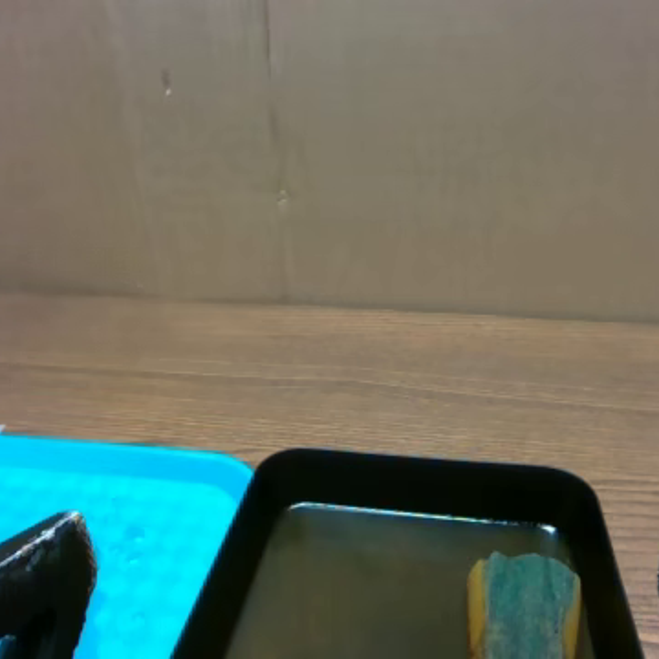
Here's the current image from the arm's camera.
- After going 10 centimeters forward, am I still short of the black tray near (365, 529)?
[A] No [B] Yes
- B
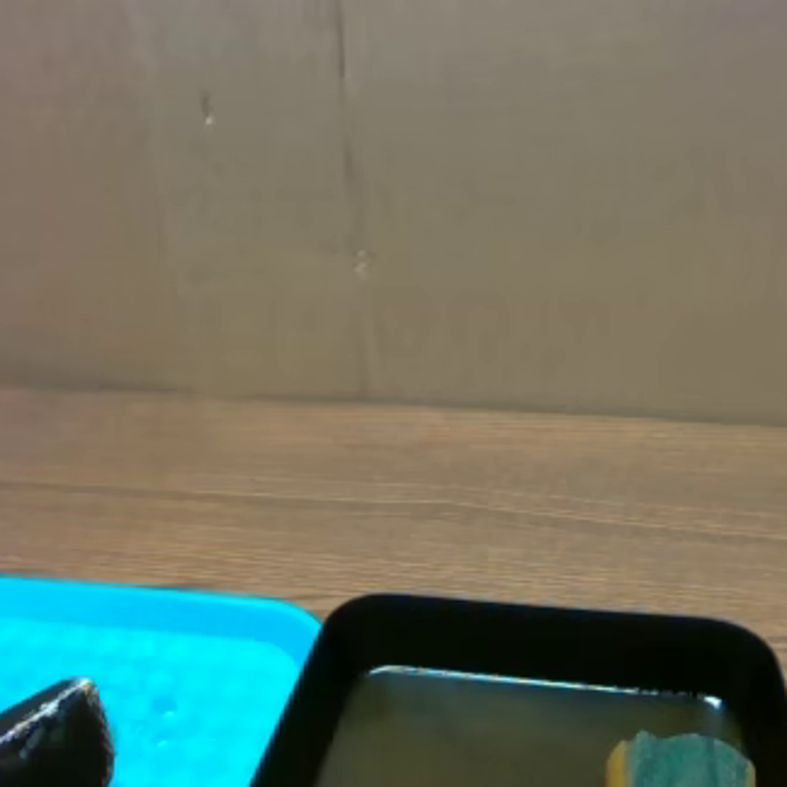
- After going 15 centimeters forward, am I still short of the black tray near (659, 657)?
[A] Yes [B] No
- A
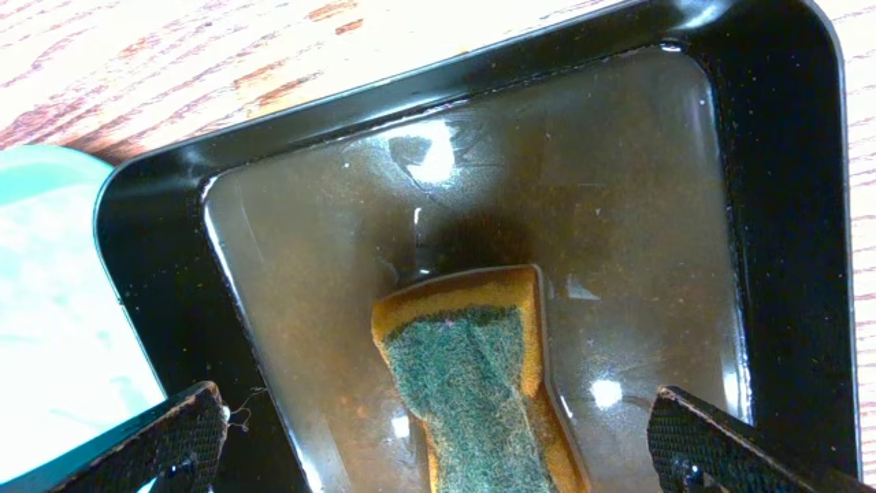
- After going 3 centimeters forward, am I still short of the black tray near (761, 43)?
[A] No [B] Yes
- B
